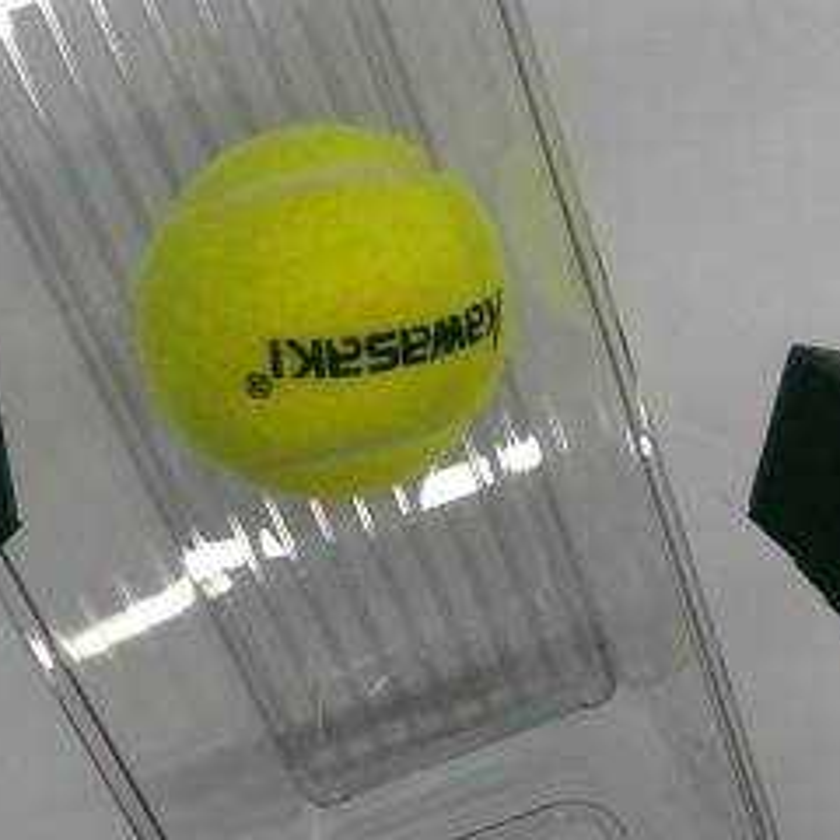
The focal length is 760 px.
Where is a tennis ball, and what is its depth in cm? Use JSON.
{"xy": [320, 302], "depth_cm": 10.8}
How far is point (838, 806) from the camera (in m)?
0.22
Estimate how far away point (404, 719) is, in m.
0.20
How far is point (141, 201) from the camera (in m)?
0.17
